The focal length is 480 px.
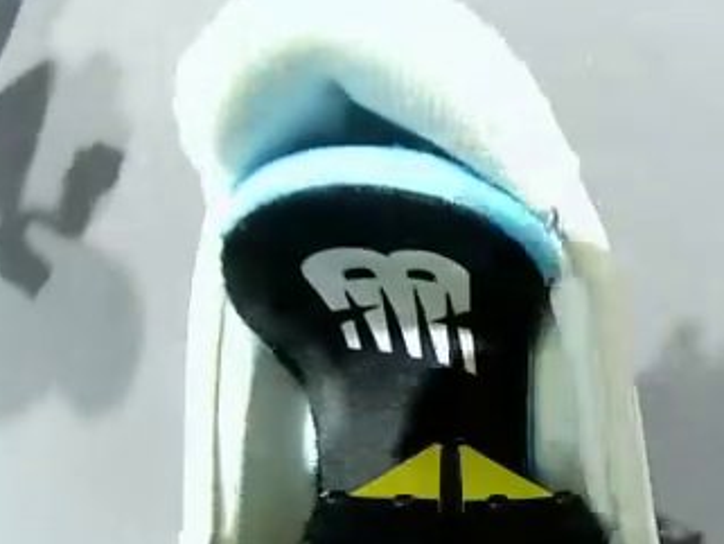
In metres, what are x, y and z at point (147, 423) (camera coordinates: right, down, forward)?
(-0.093, 0.061, 0.180)

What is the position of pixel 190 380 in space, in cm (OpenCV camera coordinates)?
(-6.9, 4.1, 17.7)

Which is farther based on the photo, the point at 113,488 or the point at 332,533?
the point at 113,488

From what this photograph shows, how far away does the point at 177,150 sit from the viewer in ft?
0.660

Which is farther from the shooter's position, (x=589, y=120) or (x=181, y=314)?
(x=181, y=314)

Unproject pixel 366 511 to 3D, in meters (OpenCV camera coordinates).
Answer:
(-0.001, 0.042, 0.077)

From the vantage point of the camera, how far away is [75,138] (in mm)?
226

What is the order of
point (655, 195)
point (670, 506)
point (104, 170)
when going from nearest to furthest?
1. point (670, 506)
2. point (655, 195)
3. point (104, 170)

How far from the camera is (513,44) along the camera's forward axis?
0.169m

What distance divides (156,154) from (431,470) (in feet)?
0.607

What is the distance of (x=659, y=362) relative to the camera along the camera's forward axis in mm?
134

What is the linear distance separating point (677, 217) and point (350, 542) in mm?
148

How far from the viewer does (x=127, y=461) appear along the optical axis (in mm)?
180

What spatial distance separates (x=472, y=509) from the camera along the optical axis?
0.241ft

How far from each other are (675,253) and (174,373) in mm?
194

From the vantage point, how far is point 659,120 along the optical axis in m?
0.148

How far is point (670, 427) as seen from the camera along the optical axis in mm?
129

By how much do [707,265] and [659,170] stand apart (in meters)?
0.039

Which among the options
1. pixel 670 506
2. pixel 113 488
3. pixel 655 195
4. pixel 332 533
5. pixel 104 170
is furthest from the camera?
pixel 104 170

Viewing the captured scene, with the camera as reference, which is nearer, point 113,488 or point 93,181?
point 113,488

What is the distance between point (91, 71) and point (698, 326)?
12.98 inches

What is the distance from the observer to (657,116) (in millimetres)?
149

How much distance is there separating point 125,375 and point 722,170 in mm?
257
